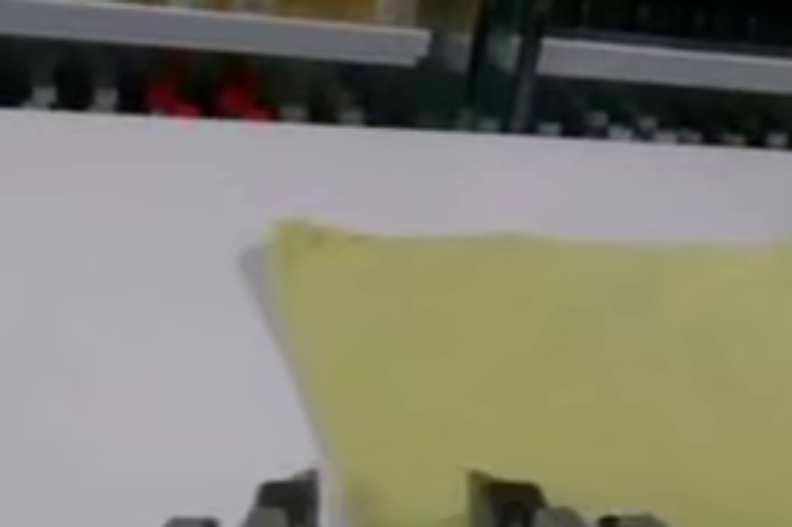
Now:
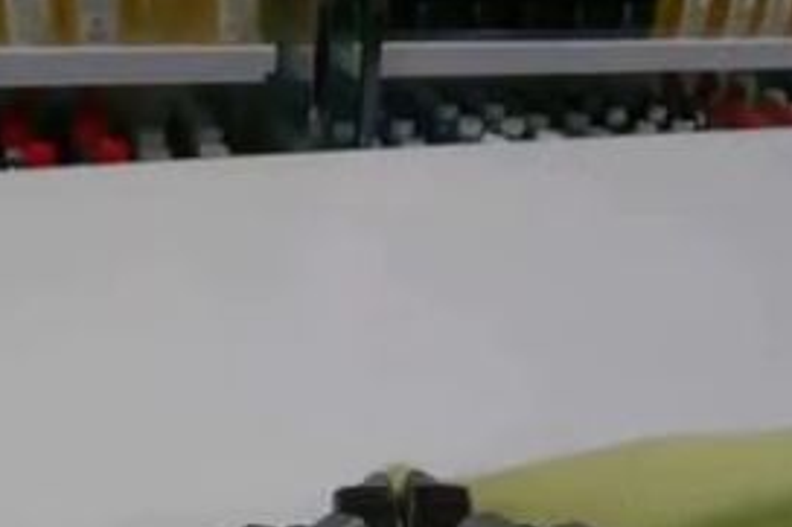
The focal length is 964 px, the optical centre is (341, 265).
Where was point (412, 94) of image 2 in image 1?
[564, 96]
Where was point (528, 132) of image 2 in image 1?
[679, 142]
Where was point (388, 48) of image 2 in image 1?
[547, 44]
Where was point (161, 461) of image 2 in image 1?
[303, 425]
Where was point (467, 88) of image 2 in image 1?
[622, 97]
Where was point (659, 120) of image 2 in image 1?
out of view
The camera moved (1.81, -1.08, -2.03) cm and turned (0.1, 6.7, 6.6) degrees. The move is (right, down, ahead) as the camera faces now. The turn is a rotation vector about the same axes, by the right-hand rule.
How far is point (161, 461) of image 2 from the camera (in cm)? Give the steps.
In image 1: (303, 425)
Lens distortion: small
With the camera's turn undone = (303, 425) rotated by (-0.1, -6.7, -6.6) degrees = (208, 438)
Shift in x = 208 - 161 = 47 px
Pixels from centre = 208 - 341 = -133 px
Depth = (focal length * move right - pixels from centre * move ahead) / shift = (964 * 1.81 - (-133) * (-2.03)) / 47 = (1744.84 - 269.99) / 47 = 1474.85 / 47 = 31.4 cm
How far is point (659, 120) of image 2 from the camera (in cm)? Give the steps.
In image 1: out of view, so can't triangulate
Estimated depth ~ 144.3 cm
